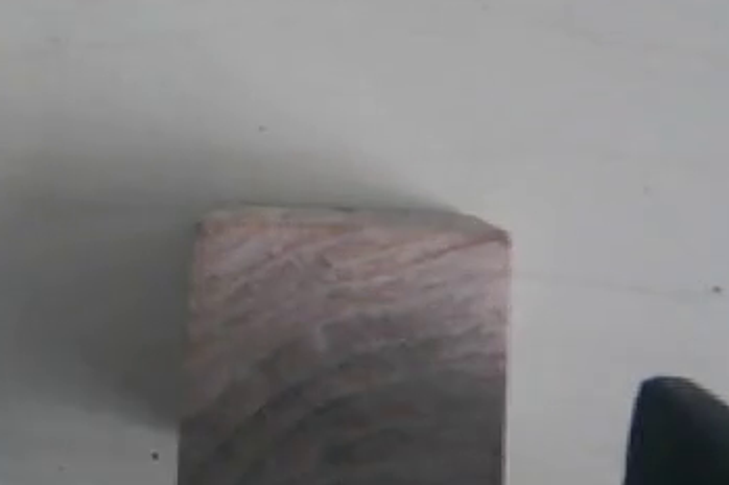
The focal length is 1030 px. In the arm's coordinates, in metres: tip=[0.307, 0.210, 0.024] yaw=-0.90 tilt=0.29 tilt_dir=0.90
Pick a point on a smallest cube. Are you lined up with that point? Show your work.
Smallest cube: pixel (345, 381)
Spot straight below the gripper: (319, 455)
Error right in the image ≈ 0.003 m
Error up in the image ≈ 0.010 m
Image right, in the arm's axes = (cos(yaw), sin(yaw)) = (cos(-0.90), sin(-0.90)) = (0.622, -0.783)
Image up, in the arm's axes = (-sin(yaw), cos(yaw)) = (0.783, 0.622)
Move = error right * image right + error up * image up = 0.003 * (0.622, -0.783) + 0.010 * (0.783, 0.622) = (0.010, 0.004) m
Goal = tip + move = (0.307, 0.210) + (0.010, 0.004) = (0.317, 0.214) m
Distance to move = sqrt(0.010^2 + 0.004^2) = 0.011 m
Lined up (within 0.02 m)? 0.011 < 0.02, so yes
